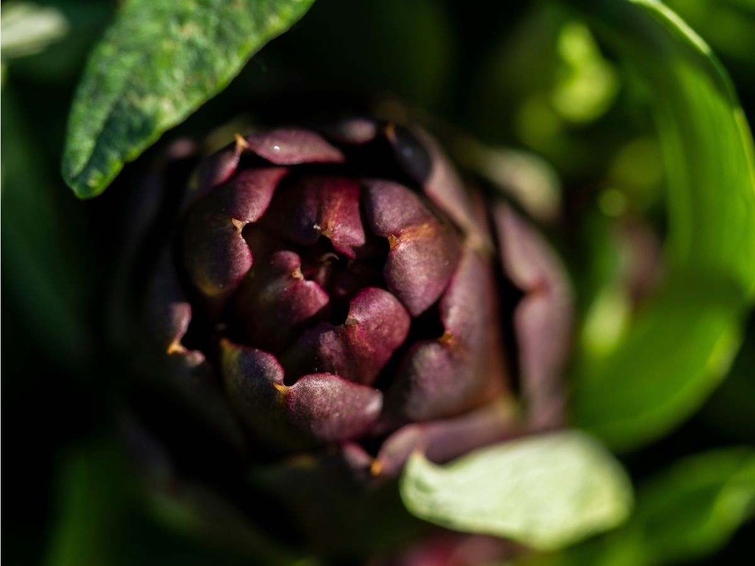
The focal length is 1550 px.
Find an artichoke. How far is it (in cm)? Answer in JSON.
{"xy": [339, 312], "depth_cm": 28.3}
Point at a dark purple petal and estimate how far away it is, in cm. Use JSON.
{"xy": [537, 316], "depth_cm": 30.6}
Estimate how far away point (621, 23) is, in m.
0.290
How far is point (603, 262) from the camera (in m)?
0.340
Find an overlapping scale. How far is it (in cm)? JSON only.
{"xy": [411, 244], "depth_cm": 27.8}
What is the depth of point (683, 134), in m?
0.313
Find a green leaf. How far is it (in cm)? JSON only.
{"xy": [522, 490], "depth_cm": 31.1}
